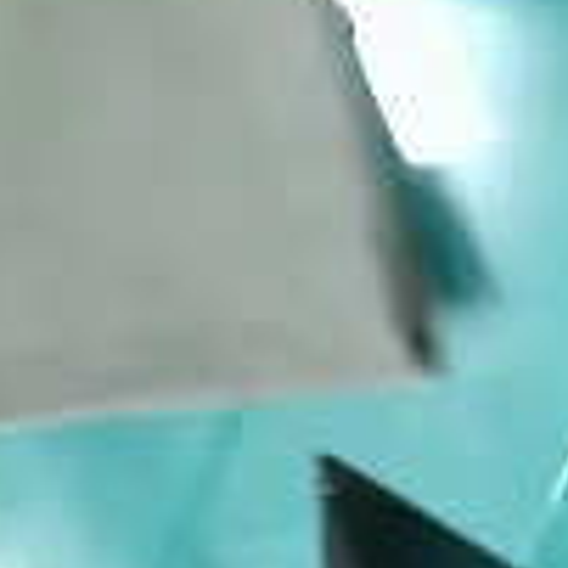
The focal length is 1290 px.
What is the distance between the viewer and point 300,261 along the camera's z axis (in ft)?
0.762

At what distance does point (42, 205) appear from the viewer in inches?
9.60

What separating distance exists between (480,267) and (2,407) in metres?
0.113

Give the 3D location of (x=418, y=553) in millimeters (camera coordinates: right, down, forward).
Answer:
(14, 28, 135)

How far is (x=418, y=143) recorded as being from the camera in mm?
214

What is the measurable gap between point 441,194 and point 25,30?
0.254ft

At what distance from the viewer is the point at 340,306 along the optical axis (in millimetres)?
235

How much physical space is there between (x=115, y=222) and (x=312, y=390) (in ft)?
0.160

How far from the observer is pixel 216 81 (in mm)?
219

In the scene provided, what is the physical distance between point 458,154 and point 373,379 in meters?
0.049

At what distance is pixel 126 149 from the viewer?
231 mm

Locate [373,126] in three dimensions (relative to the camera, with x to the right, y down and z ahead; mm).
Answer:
(14, -26, 214)

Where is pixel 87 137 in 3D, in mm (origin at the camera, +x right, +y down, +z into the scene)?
(-36, -27, 232)

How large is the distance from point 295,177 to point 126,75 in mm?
34

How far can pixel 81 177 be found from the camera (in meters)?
0.238

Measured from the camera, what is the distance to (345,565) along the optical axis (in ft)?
0.490

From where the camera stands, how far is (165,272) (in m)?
0.243

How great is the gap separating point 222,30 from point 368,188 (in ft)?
0.117
